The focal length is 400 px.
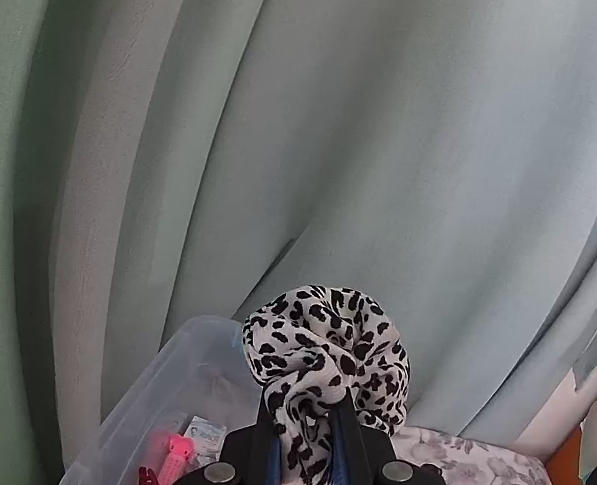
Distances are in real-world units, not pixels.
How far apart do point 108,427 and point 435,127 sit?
39.5 cm

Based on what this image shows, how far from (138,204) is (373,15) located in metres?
0.302

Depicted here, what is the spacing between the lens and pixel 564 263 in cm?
40.4

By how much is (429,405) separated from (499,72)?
45.6 centimetres

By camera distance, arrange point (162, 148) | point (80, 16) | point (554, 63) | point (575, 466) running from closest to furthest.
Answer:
point (80, 16) < point (162, 148) < point (554, 63) < point (575, 466)

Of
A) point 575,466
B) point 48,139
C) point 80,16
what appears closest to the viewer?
point 80,16

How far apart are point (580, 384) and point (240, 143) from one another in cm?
53.1

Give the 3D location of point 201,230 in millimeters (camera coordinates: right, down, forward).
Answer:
(-100, -13, 402)

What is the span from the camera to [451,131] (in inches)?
14.55

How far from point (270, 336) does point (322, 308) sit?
0.068 ft

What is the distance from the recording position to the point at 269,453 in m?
0.080

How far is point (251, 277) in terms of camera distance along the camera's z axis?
1.514 feet

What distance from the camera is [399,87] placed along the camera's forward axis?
1.182 ft

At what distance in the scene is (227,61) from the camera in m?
0.311

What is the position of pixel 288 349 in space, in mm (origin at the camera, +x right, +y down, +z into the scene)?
(-3, 34, 122)

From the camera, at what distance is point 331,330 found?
0.420 feet

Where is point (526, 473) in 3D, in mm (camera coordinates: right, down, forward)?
(390, 376, 499)

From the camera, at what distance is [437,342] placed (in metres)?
0.495

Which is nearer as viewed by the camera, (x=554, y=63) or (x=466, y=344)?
(x=554, y=63)

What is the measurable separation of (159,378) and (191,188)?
18.0 cm

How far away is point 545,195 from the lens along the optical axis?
0.395m

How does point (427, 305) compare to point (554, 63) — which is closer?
point (554, 63)

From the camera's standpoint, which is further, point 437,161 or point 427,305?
point 427,305
